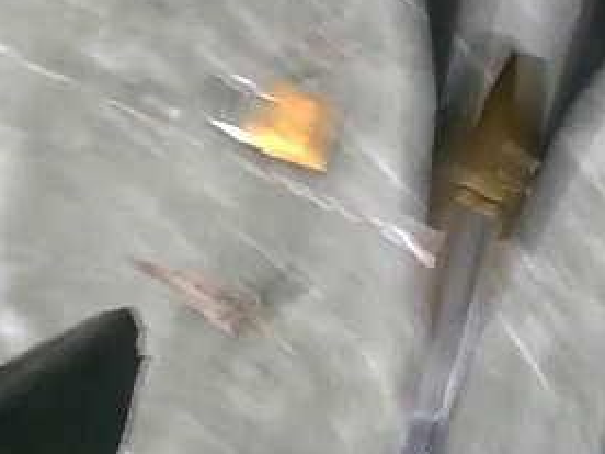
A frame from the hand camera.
Prompt: Which object has the greater depth, point (264, 31) or point (143, 393)?
a. point (143, 393)
b. point (264, 31)
Response: b. point (264, 31)

Prompt: Please identify which of point (259, 402) and point (71, 448) is nearest the camera.
a. point (71, 448)
b. point (259, 402)
Response: a. point (71, 448)

Prompt: Is the distance from the camera to point (215, 200) greater than the distance to point (538, 143)?
a. No
b. Yes
Response: b. Yes

Prompt: Determine the distance from point (538, 143) to point (255, 391).
a. 13.1 centimetres
b. 22.0 centimetres
Response: b. 22.0 centimetres

Prompt: Calculate the distance from point (143, 393) to point (71, 448).
a. 24.6 centimetres
b. 41.0 centimetres
Response: a. 24.6 centimetres

